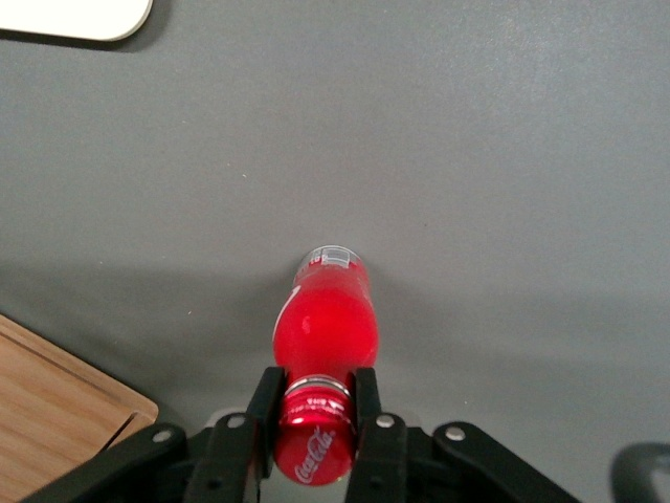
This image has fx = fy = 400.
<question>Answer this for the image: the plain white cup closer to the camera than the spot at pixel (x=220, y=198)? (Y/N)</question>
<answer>I can't tell, because I don't see any plain white cup.</answer>
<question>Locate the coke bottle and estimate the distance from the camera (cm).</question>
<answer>(x=326, y=326), 16 cm</answer>
